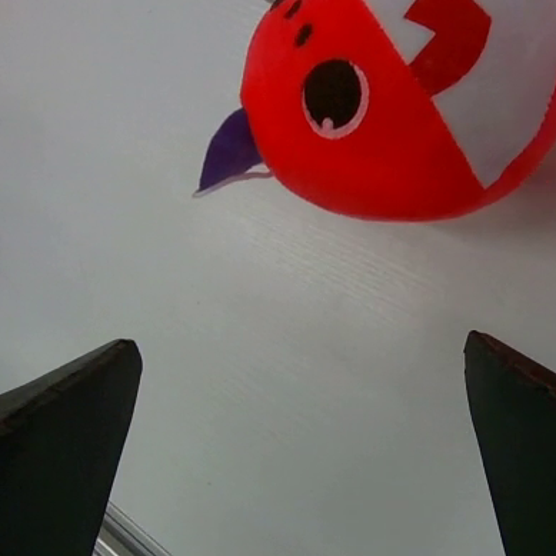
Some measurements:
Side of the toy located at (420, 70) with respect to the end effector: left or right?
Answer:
Right.
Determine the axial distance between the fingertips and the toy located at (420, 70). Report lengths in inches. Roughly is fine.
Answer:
About 3 inches.
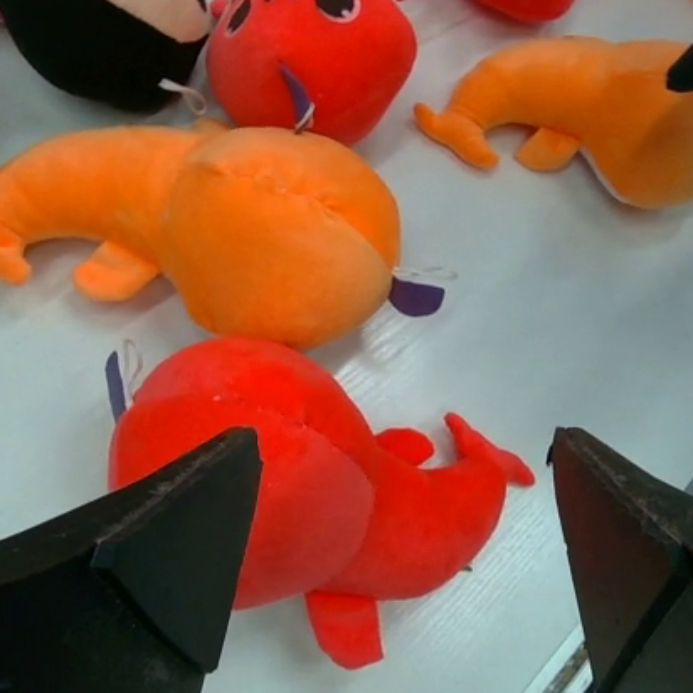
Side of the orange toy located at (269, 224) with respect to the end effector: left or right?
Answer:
Left.
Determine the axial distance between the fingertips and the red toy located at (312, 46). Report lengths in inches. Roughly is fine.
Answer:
About 10 inches.
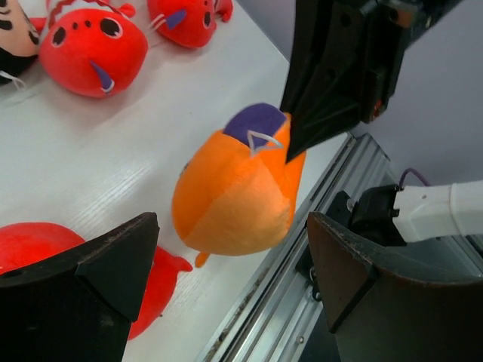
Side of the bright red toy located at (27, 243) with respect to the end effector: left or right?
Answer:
Left.
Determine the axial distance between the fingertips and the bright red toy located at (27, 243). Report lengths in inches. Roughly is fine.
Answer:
About 1 inch.
